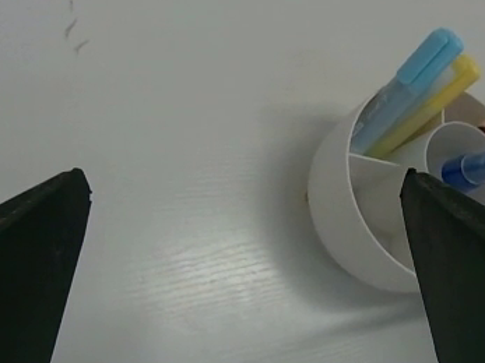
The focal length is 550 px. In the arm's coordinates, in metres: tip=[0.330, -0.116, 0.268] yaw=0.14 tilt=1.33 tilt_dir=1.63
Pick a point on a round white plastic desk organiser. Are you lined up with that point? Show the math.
Round white plastic desk organiser: pixel (361, 247)
Where the gripper would land, going straight down: (136, 299)
Offset right in the image ≈ 0.134 m
Offset up in the image ≈ 0.029 m
Image right, in the arm's axes = (cos(yaw), sin(yaw)) = (cos(0.14), sin(0.14)) = (0.990, 0.140)
Image up, in the arm's axes = (-sin(yaw), cos(yaw)) = (-0.140, 0.990)
Move = offset right * image right + offset up * image up = 0.134 * (0.990, 0.140) + 0.029 * (-0.140, 0.990) = (0.129, 0.047) m
New position = tip + move = (0.330, -0.116) + (0.129, 0.047) = (0.459, -0.069) m
Distance to move = sqrt(0.129^2 + 0.047^2) = 0.137 m
Lined up (within 0.02 m)? 0.137 >= 0.02, so no
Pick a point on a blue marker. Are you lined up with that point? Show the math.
Blue marker: pixel (404, 94)
Where the gripper would land, going straight down: (136, 299)
Offset right in the image ≈ 0.151 m
Offset up in the image ≈ 0.122 m
Image right, in the arm's axes = (cos(yaw), sin(yaw)) = (cos(0.14), sin(0.14)) = (0.990, 0.140)
Image up, in the arm's axes = (-sin(yaw), cos(yaw)) = (-0.140, 0.990)
Move = offset right * image right + offset up * image up = 0.151 * (0.990, 0.140) + 0.122 * (-0.140, 0.990) = (0.132, 0.142) m
New position = tip + move = (0.330, -0.116) + (0.132, 0.142) = (0.462, 0.026) m
Distance to move = sqrt(0.132^2 + 0.142^2) = 0.194 m
Lined up (within 0.02 m)? 0.194 >= 0.02, so no
